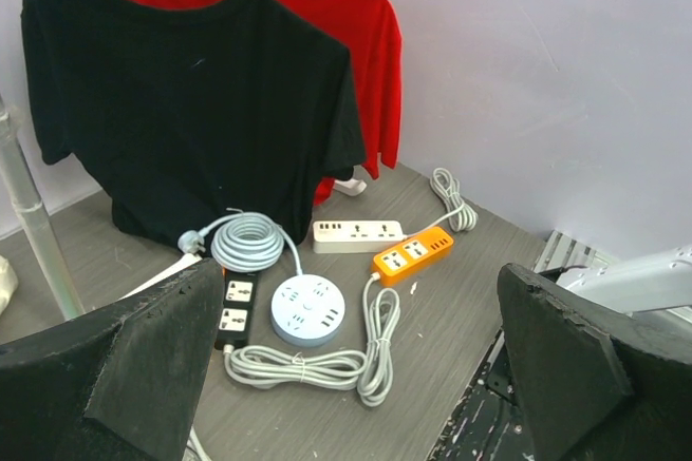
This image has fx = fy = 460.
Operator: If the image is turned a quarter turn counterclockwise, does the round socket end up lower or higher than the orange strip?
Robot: lower
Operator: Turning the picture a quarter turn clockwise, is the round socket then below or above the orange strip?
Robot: above
